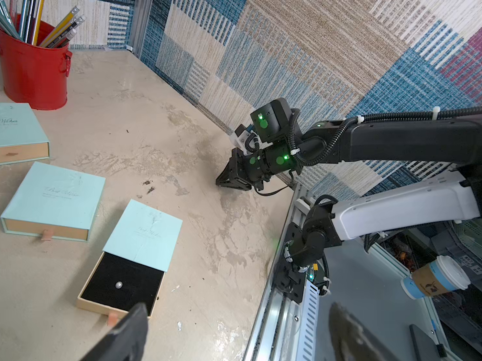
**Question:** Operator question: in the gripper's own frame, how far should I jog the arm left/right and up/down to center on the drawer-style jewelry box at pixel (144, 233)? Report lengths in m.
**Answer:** left 0.144, down 0.118

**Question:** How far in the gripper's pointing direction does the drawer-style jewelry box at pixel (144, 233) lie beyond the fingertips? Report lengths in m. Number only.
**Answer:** 0.202

